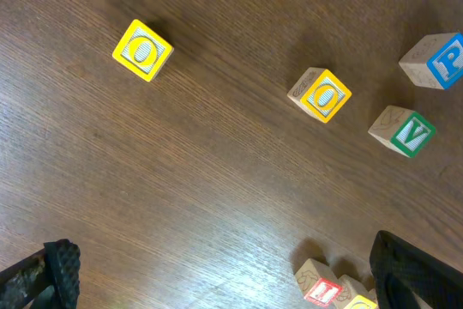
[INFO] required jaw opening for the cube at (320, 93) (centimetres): 4
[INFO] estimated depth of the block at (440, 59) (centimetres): 21
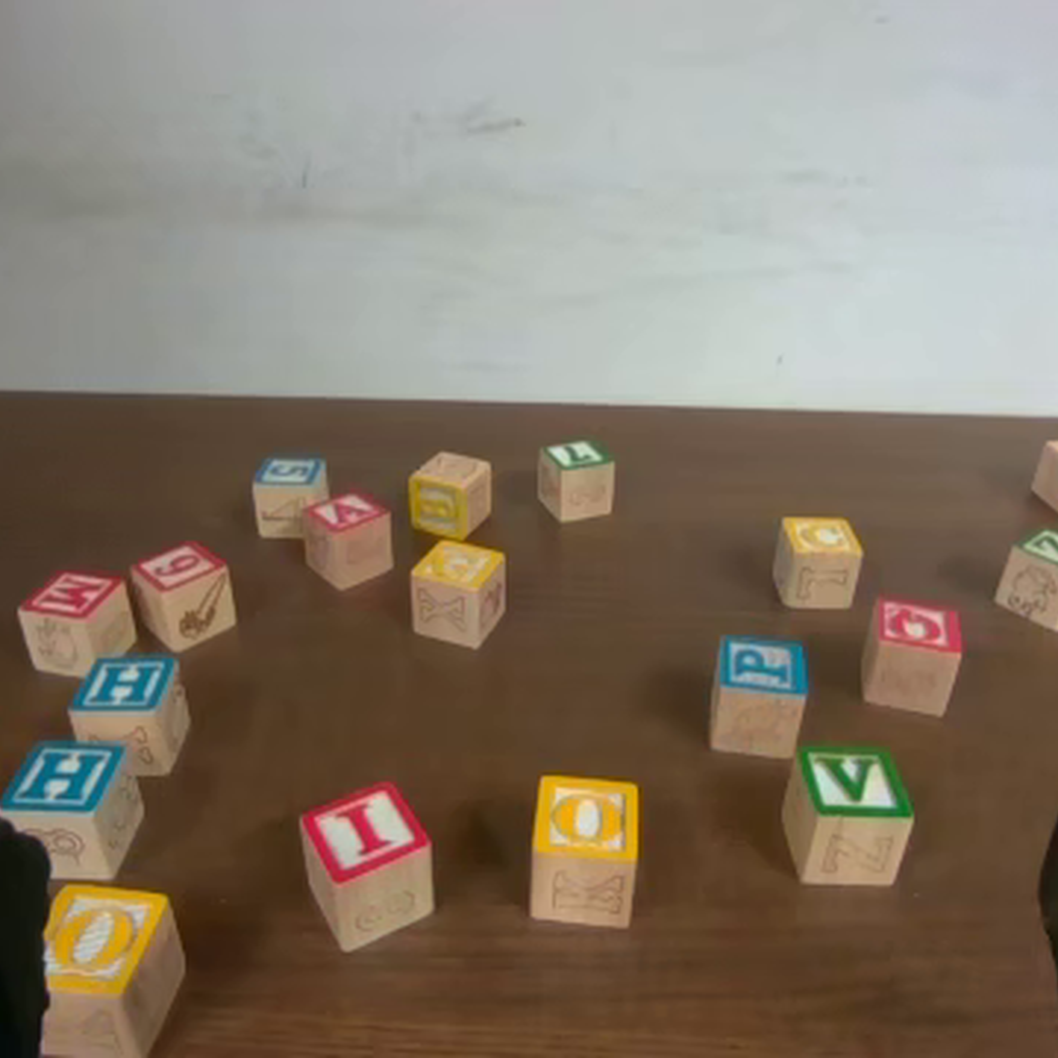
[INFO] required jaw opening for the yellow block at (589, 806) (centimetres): 3
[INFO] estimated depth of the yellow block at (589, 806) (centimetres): 29
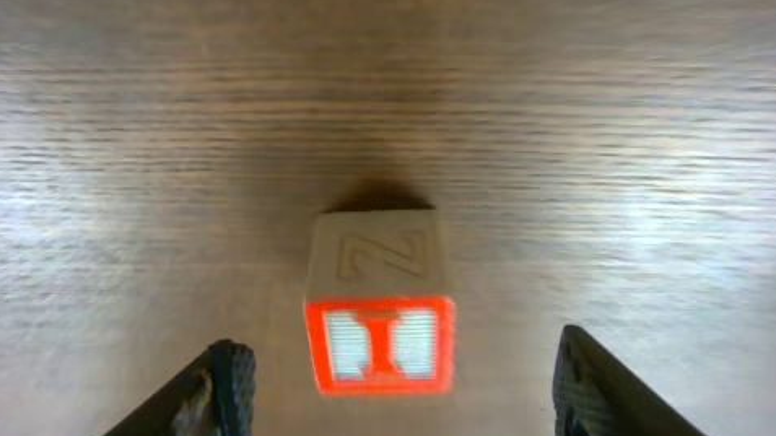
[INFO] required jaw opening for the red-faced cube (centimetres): 3
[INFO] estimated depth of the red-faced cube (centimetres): 11
